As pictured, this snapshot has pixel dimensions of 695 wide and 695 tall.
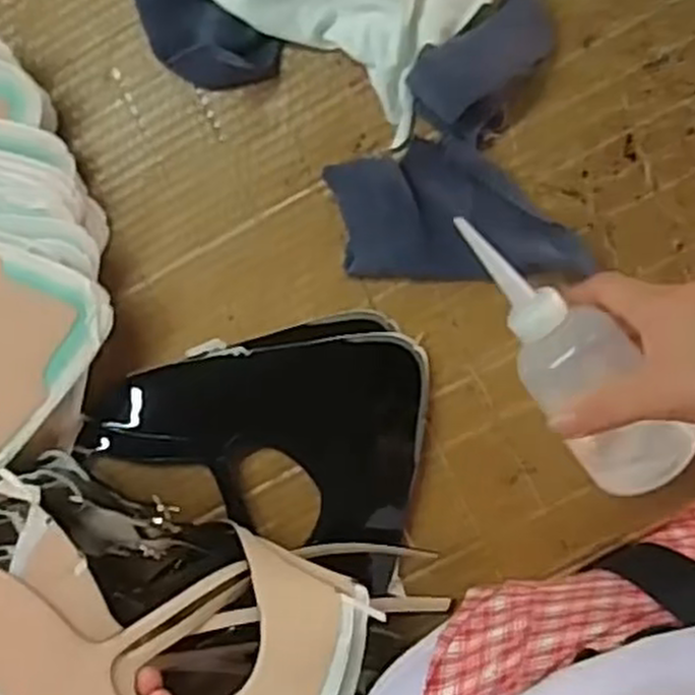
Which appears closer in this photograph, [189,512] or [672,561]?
[672,561]

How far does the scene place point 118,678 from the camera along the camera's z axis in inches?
16.31

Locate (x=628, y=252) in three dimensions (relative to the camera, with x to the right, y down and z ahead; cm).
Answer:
(16.7, -5.5, 48.3)

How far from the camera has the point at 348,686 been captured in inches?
17.26

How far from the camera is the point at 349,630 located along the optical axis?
0.45 m

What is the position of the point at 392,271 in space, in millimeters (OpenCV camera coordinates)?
(27, -45, 491)

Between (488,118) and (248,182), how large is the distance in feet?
0.48

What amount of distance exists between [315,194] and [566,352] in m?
0.18

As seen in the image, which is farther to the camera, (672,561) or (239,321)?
(239,321)

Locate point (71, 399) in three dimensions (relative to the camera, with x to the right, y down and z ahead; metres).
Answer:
(-0.170, 0.033, 0.498)

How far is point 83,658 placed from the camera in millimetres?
411

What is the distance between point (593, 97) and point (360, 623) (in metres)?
0.33

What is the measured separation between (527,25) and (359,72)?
0.329 ft

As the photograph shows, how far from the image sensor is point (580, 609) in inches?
15.63

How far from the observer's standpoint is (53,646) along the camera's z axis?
16.02 inches

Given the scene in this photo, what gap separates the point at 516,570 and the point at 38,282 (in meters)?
0.33

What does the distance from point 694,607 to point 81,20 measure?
475mm

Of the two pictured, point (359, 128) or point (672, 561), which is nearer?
point (672, 561)

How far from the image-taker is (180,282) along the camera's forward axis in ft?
1.67

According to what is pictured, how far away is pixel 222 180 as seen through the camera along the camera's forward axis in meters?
0.50

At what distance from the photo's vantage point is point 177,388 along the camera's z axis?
82.1 centimetres
